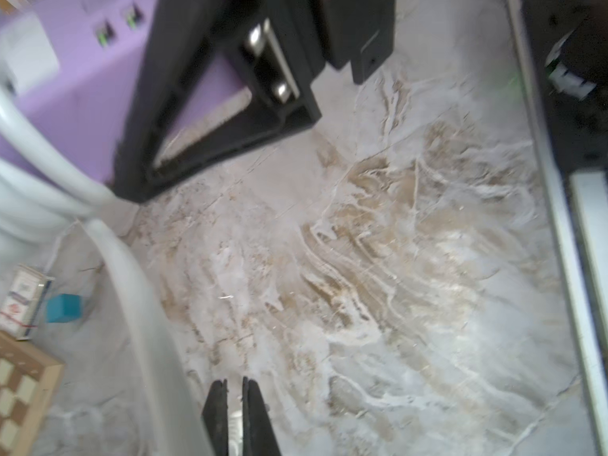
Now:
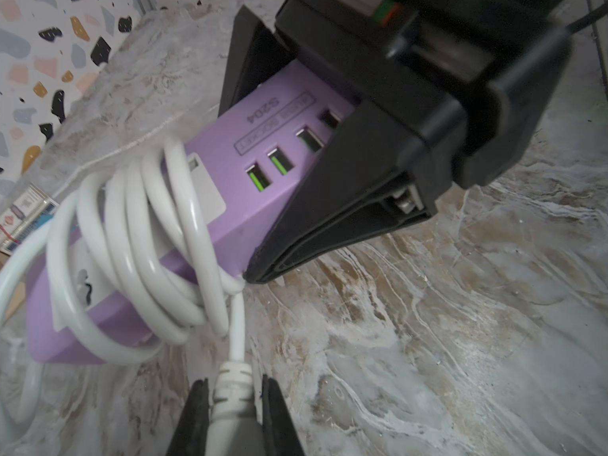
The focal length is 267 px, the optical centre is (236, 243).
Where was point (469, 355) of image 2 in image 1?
[436, 334]
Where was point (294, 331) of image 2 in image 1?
[301, 347]
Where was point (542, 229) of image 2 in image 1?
[478, 211]
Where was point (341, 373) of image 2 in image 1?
[344, 372]
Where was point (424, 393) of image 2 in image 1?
[408, 372]
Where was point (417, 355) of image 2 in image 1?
[398, 343]
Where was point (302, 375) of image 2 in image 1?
[315, 381]
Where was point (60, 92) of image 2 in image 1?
hidden
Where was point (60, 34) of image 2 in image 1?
out of view
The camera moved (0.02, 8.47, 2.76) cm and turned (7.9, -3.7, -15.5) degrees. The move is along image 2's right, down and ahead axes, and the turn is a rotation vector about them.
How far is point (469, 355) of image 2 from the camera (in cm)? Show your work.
In image 1: (436, 334)
Lens distortion: small, but non-square pixels can throw off triangulation
Estimated depth: about 19.6 cm
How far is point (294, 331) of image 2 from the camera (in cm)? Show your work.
In image 1: (301, 347)
Lens distortion: small, but non-square pixels can throw off triangulation
Estimated depth: about 23.2 cm
